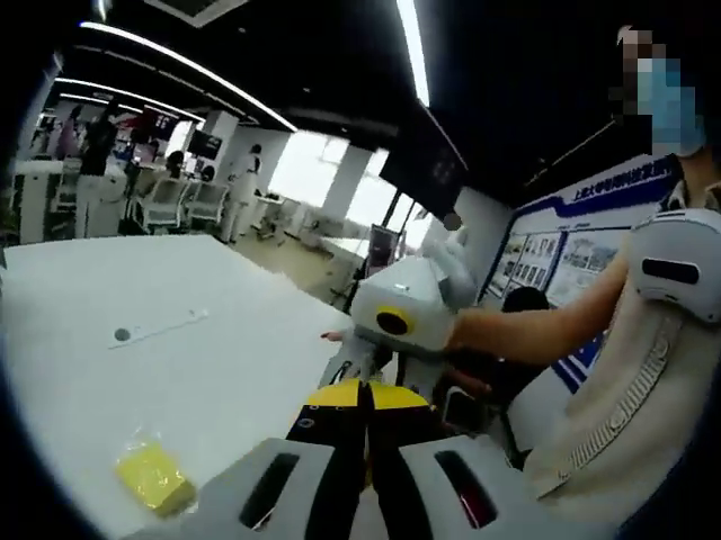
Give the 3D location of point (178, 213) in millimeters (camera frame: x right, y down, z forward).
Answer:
(-2119, -646, 2043)

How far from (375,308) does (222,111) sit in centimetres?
687.3

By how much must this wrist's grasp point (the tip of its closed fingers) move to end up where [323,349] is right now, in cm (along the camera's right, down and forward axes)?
(-10.9, 16.5, 49.2)

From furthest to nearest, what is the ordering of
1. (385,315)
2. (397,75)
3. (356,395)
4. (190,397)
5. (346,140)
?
(346,140) → (397,75) → (190,397) → (385,315) → (356,395)

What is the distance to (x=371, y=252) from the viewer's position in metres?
0.975

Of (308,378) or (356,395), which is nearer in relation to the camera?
(356,395)

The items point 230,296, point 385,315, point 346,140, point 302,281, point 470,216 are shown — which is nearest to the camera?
point 385,315

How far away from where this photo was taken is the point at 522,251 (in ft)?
9.862

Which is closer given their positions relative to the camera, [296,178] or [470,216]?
[470,216]

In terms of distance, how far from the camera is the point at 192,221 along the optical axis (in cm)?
254.7

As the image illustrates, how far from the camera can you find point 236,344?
474 millimetres

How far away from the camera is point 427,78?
1.628 m

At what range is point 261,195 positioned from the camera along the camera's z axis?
14.360 feet

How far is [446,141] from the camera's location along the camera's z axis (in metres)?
0.910

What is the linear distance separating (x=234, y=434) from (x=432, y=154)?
3.562 feet

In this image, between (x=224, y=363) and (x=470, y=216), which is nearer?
(x=224, y=363)

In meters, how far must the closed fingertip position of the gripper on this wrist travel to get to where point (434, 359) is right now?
0.074

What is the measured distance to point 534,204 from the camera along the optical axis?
304.3 centimetres

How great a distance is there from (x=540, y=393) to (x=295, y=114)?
18.735ft

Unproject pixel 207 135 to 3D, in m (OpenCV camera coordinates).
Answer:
(-2.320, -1.987, 2.533)

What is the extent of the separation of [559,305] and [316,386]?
2.146 m

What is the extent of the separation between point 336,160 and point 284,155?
1.384 meters

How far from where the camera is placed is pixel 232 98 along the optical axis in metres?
3.734

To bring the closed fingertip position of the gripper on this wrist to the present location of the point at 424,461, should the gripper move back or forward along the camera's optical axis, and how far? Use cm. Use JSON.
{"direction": "back", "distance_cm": 8.0}

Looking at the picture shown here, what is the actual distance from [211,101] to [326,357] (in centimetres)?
670.2

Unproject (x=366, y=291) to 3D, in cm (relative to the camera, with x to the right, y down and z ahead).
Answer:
(0.1, 1.4, 15.3)

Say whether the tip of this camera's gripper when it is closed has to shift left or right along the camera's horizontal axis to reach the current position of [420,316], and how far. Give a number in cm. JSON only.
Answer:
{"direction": "right", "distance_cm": 3.7}
